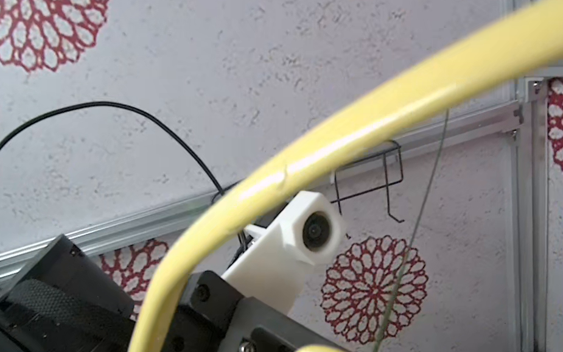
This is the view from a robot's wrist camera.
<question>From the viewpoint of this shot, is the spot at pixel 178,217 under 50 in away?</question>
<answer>yes</answer>
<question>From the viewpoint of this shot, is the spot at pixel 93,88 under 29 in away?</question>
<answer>yes</answer>
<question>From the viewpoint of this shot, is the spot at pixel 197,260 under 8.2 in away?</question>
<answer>yes</answer>
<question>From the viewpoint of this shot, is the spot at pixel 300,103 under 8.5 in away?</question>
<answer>no</answer>
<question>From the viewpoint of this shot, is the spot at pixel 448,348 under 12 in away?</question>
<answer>no</answer>
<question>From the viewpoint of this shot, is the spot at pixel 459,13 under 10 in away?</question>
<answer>no</answer>
